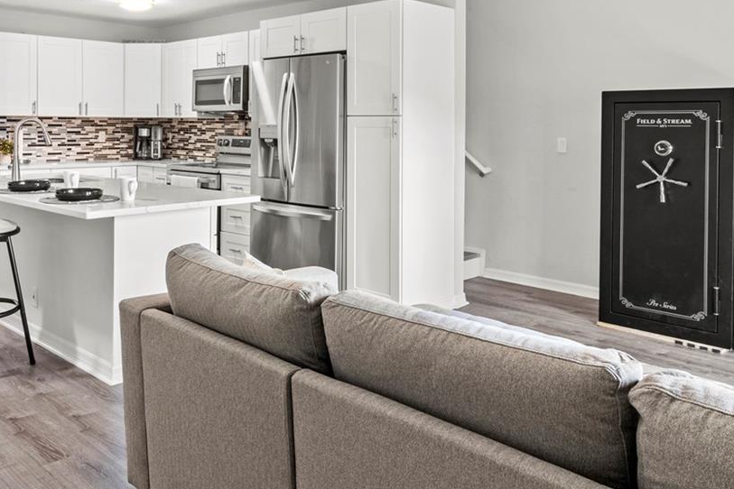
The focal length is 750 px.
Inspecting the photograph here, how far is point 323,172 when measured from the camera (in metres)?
5.24

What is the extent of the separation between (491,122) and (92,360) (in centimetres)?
379

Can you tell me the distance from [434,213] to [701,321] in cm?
169

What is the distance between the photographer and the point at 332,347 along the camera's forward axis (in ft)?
5.55

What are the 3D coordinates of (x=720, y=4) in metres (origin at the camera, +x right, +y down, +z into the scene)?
(2.17, -1.50, 4.94)

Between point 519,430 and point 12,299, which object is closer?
point 519,430

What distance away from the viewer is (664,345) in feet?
15.1

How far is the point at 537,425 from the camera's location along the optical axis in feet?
4.47

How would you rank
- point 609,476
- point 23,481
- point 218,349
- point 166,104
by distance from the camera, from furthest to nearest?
point 166,104 → point 23,481 → point 218,349 → point 609,476

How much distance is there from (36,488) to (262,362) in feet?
3.94

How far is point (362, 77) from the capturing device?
501cm

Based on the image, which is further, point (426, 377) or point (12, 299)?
point (12, 299)

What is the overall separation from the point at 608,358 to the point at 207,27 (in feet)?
21.2

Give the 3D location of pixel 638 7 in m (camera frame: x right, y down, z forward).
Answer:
(1.80, -1.61, 5.27)

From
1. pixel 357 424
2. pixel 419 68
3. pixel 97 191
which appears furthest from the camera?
pixel 419 68

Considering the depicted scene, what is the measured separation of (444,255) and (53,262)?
2.68 meters

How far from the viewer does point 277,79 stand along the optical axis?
540cm

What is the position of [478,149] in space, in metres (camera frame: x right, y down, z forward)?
(0.87, -0.78, 6.24)

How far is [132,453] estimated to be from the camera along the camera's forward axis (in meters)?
2.27

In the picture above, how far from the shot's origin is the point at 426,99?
5048mm

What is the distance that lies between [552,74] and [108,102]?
4.01m

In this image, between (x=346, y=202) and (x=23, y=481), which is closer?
(x=23, y=481)

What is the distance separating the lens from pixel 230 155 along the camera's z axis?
6.56 meters
